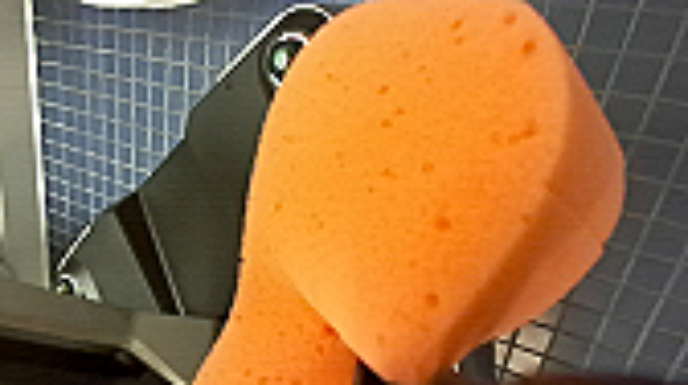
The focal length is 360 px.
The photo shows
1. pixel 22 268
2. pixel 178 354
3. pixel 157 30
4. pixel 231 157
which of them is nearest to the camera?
pixel 178 354

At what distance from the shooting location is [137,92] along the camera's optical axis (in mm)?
812

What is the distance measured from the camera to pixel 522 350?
0.564m

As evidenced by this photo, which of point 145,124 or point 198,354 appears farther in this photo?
point 145,124

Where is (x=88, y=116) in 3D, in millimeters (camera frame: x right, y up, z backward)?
(-620, 199, -895)

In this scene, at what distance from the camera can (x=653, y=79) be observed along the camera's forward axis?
432 mm

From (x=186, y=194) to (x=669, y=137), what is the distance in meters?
0.621

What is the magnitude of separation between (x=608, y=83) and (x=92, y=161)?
1.089m

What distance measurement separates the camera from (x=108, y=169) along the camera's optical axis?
2.982 ft

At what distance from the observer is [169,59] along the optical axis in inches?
29.69

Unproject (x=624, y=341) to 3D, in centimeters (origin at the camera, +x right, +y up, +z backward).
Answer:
(41.8, -21.1, -51.0)

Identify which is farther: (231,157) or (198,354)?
(231,157)

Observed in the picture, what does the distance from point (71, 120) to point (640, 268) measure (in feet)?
3.997

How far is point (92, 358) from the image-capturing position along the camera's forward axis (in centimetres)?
27.2

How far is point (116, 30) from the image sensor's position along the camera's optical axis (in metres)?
0.795

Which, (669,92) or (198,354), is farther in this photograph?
(669,92)

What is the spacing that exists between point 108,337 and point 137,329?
20mm

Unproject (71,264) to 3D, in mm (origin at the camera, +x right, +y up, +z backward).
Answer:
(-417, -109, -564)

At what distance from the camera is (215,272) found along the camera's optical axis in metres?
0.483

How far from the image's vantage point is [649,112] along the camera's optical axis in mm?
440

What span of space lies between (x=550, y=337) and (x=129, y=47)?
99.1 centimetres

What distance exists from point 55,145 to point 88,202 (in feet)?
0.591

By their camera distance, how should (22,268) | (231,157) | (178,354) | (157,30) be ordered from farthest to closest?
(22,268)
(157,30)
(231,157)
(178,354)
